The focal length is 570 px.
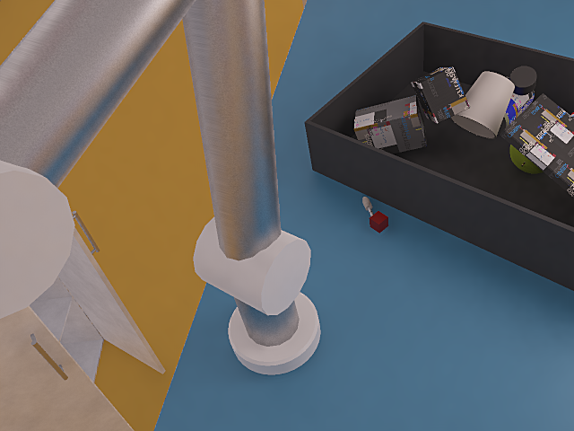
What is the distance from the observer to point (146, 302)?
6.937ft

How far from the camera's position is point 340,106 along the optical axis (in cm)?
111.3

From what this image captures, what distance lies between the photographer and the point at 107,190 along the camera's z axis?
102.07 inches

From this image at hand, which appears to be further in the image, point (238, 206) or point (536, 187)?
point (536, 187)

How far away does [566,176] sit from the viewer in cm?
84.2

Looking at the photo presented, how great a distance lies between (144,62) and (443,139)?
0.810 m

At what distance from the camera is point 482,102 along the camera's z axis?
3.306ft

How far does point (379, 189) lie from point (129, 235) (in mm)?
1575

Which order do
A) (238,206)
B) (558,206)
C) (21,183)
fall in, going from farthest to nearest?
(558,206) → (238,206) → (21,183)

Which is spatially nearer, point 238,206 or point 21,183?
point 21,183

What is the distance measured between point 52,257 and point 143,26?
18.4 cm

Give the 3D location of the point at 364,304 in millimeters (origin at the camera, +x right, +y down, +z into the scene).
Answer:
(123, 141, 906)

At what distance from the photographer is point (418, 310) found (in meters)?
0.884

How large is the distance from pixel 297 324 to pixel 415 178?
313mm

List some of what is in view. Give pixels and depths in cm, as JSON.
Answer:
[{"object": "cylinder", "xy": [524, 80], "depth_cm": 106.3}, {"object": "box", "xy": [440, 94], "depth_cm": 101.1}, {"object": "block", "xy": [378, 222], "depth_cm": 98.9}]

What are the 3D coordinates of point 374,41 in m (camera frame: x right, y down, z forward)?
(0.220, -0.436, 1.436)

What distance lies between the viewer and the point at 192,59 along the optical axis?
0.566 meters

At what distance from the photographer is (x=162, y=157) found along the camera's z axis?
2.696 meters
